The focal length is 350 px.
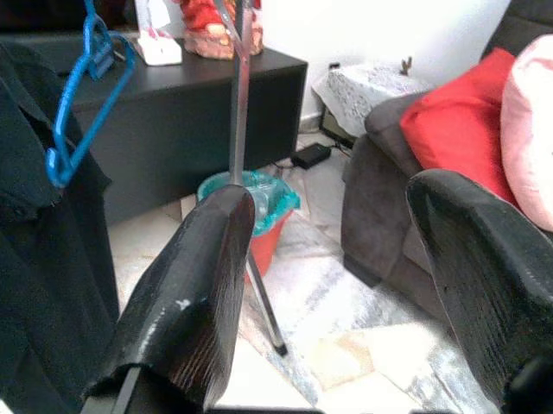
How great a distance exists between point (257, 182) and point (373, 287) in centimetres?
48.3

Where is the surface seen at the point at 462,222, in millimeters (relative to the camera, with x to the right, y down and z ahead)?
(39, 5, 73)

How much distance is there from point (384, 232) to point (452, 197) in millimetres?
879

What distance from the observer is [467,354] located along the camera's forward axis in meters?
0.075

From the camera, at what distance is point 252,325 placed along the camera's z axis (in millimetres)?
955

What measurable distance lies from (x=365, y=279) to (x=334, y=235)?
0.216 metres

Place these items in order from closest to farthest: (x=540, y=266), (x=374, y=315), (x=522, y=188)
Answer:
(x=540, y=266), (x=522, y=188), (x=374, y=315)

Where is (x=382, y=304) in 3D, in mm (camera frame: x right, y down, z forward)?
(309, 308, 1033)

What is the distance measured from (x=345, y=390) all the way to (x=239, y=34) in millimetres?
807

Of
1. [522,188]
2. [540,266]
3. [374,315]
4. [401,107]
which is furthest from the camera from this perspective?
[374,315]

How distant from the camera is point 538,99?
58.8 centimetres

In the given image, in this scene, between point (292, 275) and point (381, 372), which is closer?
point (381, 372)

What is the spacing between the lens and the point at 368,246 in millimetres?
986

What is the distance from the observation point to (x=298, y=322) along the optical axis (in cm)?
97.4

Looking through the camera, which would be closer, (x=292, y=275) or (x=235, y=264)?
(x=235, y=264)

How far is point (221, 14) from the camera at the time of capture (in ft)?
1.670

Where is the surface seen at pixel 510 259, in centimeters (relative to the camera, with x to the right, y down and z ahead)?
(4.0, 1.0, 6.0)

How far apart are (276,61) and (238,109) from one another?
0.486 metres

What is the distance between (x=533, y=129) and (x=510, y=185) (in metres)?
0.108

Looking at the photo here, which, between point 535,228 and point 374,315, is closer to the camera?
point 535,228

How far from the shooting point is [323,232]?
125.9 centimetres

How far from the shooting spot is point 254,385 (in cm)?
83.4

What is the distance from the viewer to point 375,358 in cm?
90.4
